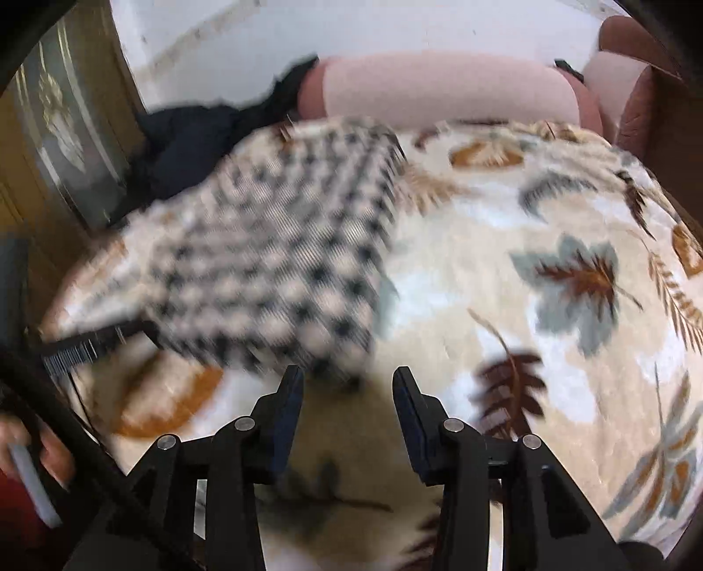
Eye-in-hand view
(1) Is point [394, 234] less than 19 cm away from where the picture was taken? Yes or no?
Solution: no
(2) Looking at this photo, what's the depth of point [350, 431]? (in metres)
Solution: 0.161 m
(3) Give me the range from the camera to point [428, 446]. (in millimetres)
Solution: 70 mm
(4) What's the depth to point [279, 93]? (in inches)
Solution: 23.1 in
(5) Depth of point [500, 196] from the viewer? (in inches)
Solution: 12.4 in
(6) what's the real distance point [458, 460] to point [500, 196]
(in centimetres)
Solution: 36.9 cm
